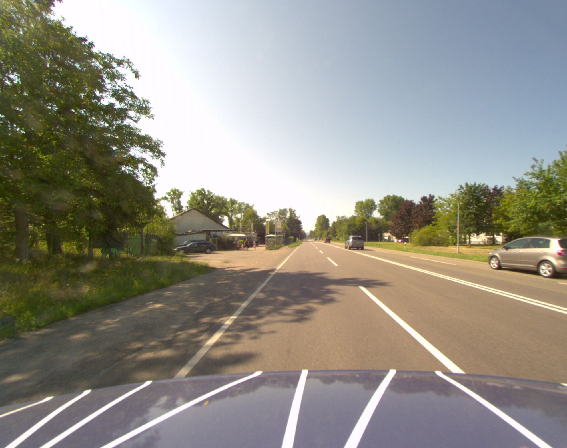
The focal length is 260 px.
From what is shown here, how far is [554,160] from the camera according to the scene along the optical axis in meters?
20.9

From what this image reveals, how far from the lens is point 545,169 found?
20868 mm

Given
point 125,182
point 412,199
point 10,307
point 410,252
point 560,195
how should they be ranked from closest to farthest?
1. point 10,307
2. point 125,182
3. point 560,195
4. point 410,252
5. point 412,199

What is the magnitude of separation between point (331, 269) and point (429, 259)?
9.13 meters

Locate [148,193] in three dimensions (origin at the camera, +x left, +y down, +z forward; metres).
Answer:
(7.05, -1.54, 14.62)

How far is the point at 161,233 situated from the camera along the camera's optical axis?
25678 millimetres

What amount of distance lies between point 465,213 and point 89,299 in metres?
37.8

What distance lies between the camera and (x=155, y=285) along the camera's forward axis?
9269 mm

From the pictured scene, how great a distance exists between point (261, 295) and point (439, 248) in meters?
31.1

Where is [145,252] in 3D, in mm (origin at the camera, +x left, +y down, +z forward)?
(11045, 2420, 22070)

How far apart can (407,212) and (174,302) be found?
59416mm

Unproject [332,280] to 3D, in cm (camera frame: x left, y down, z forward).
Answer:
(-190, 216, 960)

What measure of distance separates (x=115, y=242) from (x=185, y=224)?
35838mm

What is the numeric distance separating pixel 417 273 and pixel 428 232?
31.1 meters

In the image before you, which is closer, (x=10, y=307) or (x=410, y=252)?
(x=10, y=307)

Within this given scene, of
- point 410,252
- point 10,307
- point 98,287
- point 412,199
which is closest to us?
point 10,307

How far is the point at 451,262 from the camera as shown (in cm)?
1592

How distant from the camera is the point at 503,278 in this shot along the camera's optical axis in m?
9.25

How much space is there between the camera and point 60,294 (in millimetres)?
7949

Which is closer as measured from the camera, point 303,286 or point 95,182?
point 303,286

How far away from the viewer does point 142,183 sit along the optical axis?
15.8 meters

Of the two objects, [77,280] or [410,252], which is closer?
[77,280]

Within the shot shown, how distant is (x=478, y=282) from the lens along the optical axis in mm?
8171
